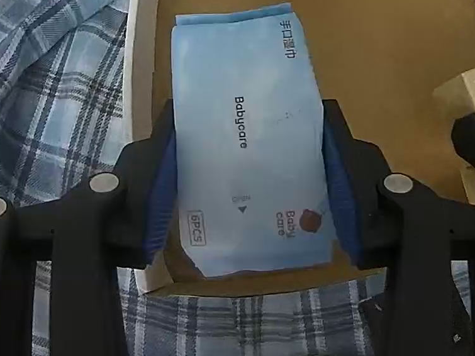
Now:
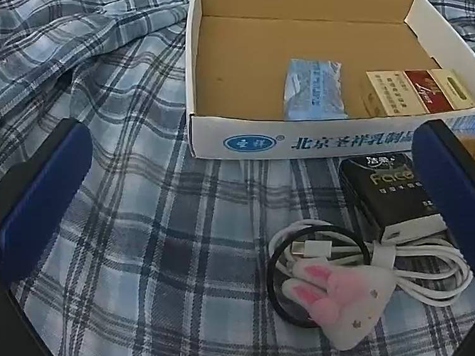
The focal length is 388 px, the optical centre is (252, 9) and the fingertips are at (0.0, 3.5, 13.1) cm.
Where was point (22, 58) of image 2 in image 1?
out of view
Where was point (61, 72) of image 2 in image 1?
out of view
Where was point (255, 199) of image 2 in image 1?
[247, 341]
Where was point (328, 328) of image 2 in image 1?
out of view
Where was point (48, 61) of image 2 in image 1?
out of view
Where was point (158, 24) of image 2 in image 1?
[92, 7]
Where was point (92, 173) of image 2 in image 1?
[38, 303]
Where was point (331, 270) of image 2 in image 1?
out of view
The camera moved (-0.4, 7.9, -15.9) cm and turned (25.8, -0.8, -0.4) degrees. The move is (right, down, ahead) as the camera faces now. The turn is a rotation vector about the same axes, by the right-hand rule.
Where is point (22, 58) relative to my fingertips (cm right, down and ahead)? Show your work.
In image 1: out of view, so can't triangulate
Estimated depth ≈ 26.7 cm
Right of the camera ≈ -18.3 cm
Down from the camera ≈ 3.9 cm
Offset = (right, down, depth) - fingertips = (-18.3, 3.9, 26.7) - (0.0, 3.5, 13.1) = (-18.3, 0.4, 13.6) cm
Is that point where the fingertips would close? no
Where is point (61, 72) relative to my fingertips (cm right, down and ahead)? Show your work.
In image 1: out of view, so can't triangulate
Estimated depth ≈ 26.2 cm
Right of the camera ≈ -14.3 cm
Down from the camera ≈ 4.6 cm
Offset = (right, down, depth) - fingertips = (-14.3, 4.6, 26.2) - (0.0, 3.5, 13.1) = (-14.3, 1.1, 13.1) cm
Is that point where the fingertips would close? no
